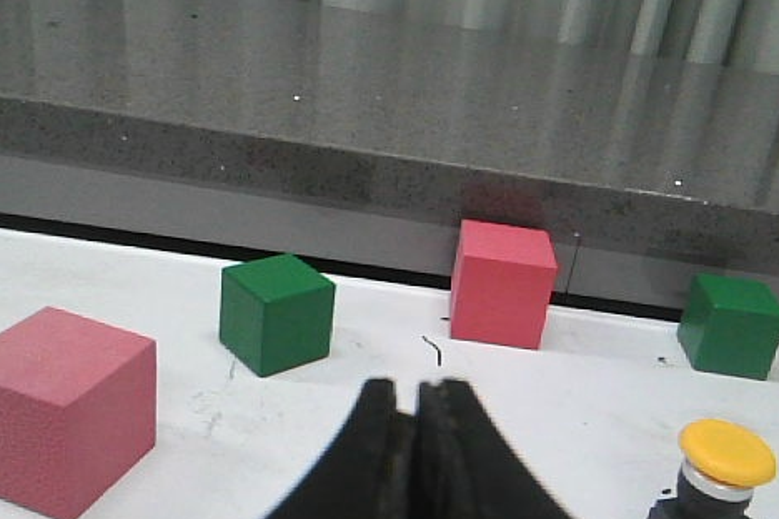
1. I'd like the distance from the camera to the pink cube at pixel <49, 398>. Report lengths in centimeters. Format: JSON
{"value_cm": 32.2}
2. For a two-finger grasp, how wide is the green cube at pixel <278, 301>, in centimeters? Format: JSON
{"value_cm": 6.4}
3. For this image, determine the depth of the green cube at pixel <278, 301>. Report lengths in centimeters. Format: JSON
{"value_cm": 44.5}
